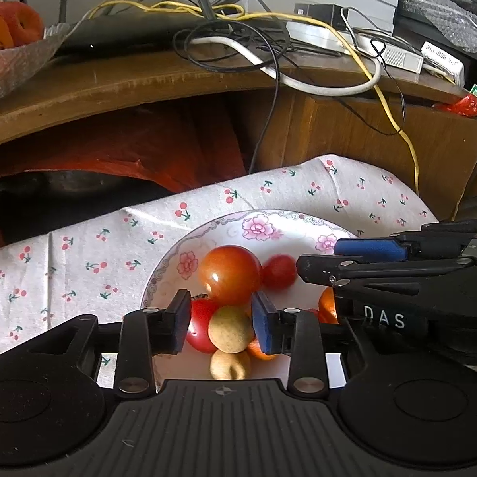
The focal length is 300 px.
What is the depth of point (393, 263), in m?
0.122
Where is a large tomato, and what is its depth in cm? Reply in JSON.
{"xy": [229, 274], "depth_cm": 18.6}
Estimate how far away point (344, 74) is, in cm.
25.3
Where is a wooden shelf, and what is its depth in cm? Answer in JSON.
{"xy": [143, 80], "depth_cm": 19.3}
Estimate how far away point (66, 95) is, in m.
0.174
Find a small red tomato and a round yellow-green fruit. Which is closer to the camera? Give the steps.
Small red tomato: pixel (278, 271), depth ≈ 21.0 cm
Round yellow-green fruit: pixel (229, 329), depth ≈ 15.4 cm
Depths: 15.4 < 21.0
Answer: round yellow-green fruit
